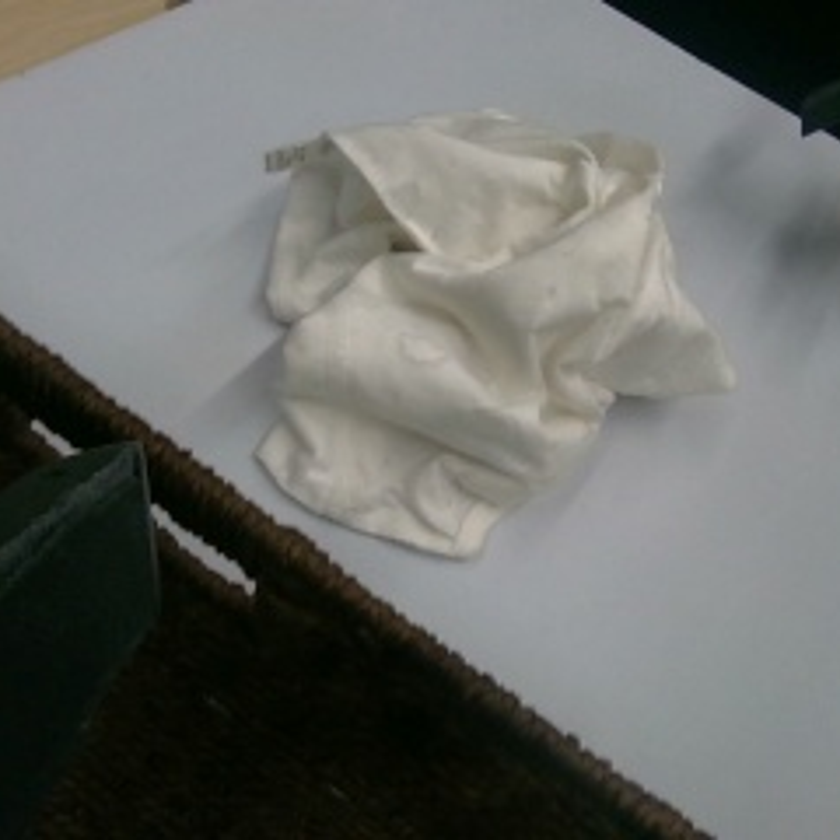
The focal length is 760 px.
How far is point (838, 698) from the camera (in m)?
0.314
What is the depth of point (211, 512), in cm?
15.4
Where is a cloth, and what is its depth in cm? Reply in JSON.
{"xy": [470, 330], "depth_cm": 28.7}
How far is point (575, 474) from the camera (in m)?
0.339
